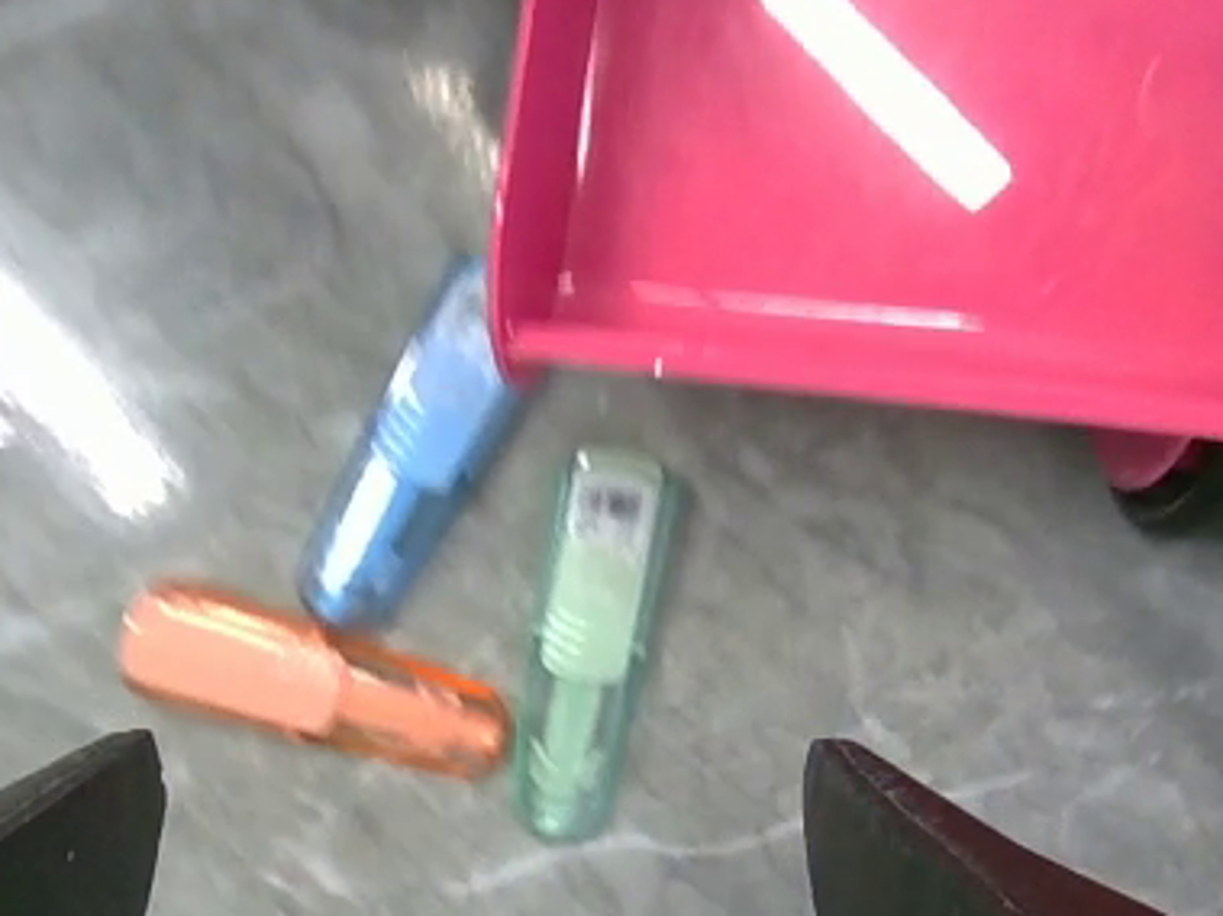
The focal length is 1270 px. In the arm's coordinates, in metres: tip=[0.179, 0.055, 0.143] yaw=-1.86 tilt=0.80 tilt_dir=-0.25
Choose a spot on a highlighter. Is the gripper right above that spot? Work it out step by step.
Highlighter: pixel (211, 649)
Going straight down, the gripper lands at: (523, 649)
Error right in the image ≈ -0.068 m
Error up in the image ≈ 0.001 m
Image right, in the arm's axes = (cos(yaw), sin(yaw)) = (cos(-1.86), sin(-1.86)) = (-0.285, -0.958)
Image up, in the arm's axes = (-sin(yaw), cos(yaw)) = (0.958, -0.285)
Move = error right × image right + error up × image up = -0.068 × (-0.285, -0.958) + 0.001 × (0.958, -0.285) = (0.020, 0.065) m
Target = tip + move = (0.179, 0.055) + (0.020, 0.065) = (0.199, 0.120) m
Length of the move = √(0.020² + 0.065²) = 0.068 m
Lined up (within 0.02 m)? 0.068 ≥ 0.02, so no
